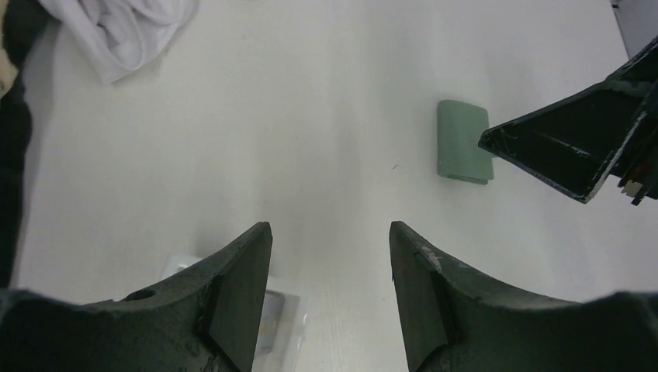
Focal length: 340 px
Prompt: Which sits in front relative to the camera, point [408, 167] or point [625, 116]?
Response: point [625, 116]

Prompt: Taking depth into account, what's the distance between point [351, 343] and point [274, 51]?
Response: 34.9 cm

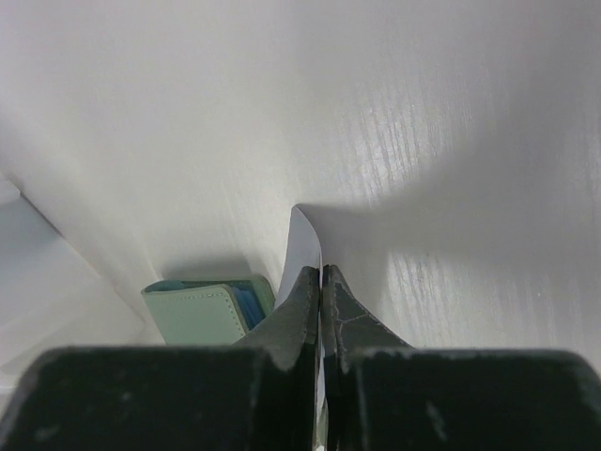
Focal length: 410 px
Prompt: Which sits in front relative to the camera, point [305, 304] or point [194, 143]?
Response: point [305, 304]

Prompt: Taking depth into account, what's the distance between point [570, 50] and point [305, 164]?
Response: 9.1 cm

